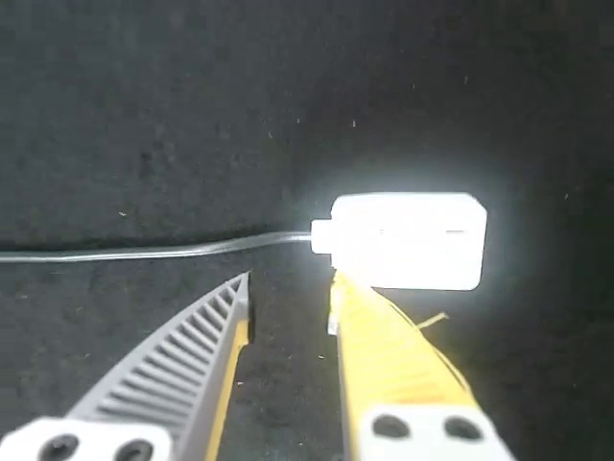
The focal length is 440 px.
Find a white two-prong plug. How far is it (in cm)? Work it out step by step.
Location: (408, 240)
Endpoints: (311, 239), (483, 242)
Apparent size = √((483 − 311)² + (242 − 239)²) = 172 px
Actual size ≈ 5.9 cm
Distance = focal length × actual size ÷ apparent size = 440 × 5.9 ÷ 172 = 15.1 cm
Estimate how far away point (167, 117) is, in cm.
15.4
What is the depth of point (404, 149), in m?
0.16
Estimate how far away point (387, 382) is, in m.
0.09
